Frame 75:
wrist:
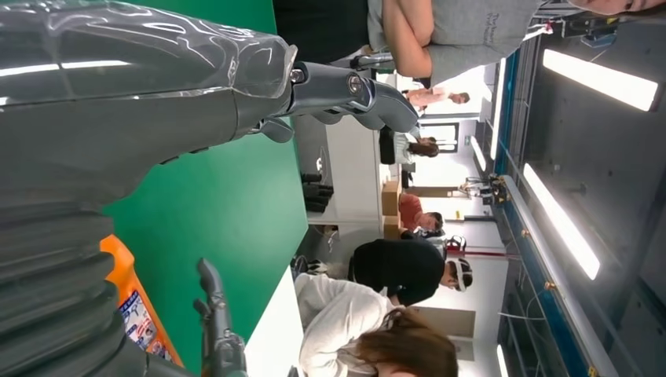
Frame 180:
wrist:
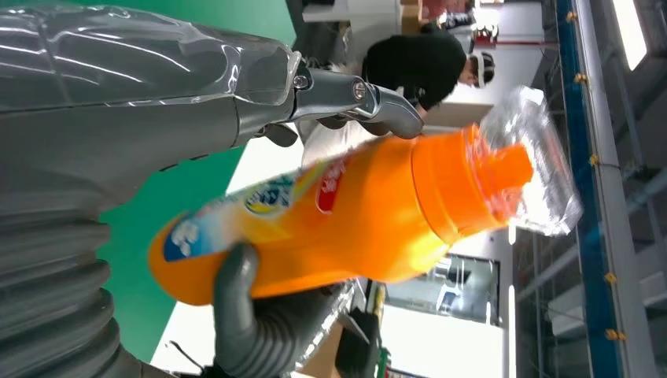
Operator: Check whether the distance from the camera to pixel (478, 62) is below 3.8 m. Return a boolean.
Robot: true
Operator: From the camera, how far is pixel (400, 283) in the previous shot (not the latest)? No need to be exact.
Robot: 2.0 m
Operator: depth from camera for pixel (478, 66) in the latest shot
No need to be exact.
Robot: 1.9 m
